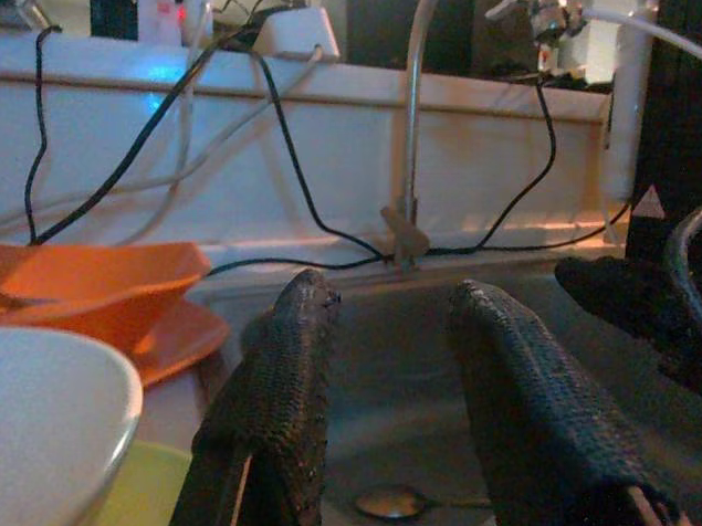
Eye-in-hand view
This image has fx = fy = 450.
The camera sees the surface at (421, 221) at a depth of sixty-one centimetres.
Judging by eye, the surface at (159, 231) is forty-seven centimetres from the camera.
Depth comparison of the surface at (230, 282) and the surface at (297, 328): the farther is the surface at (230, 282).
For the surface at (475, 251) versus the surface at (117, 453), the deeper object is the surface at (475, 251).
From where the picture was taken, the surface at (240, 230) is about fifty-one centimetres away.
From the surface at (159, 231) to the surface at (240, 230) it is nine centimetres.
The Euclidean distance from the surface at (421, 221) to the surface at (117, 453) measures fifty-three centimetres.
